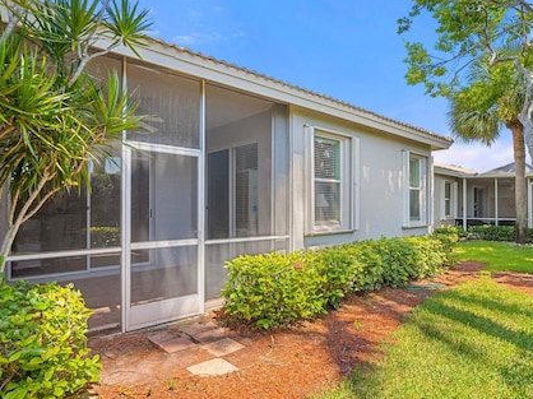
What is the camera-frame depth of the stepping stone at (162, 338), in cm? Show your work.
Edges: (147, 336), (181, 336)
Real size across the line of sight ≈ 42.0 cm
Size in the image = 181 - 147 = 34 px
Focal length ≈ 360 px
Distance from the camera = focal length · real size / size in the image = 360 · 42.0 / 34 = 444.7 cm
